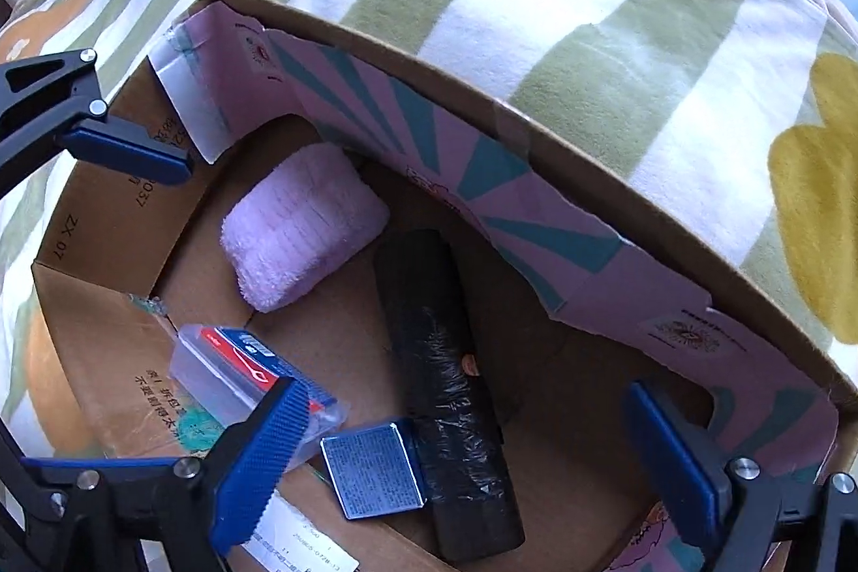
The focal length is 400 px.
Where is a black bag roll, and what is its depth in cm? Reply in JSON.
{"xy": [470, 495], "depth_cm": 14.2}
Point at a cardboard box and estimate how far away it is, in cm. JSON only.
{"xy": [119, 236], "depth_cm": 16.0}
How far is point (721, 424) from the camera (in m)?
0.139
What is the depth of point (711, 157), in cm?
16.4
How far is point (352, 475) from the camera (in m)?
0.141
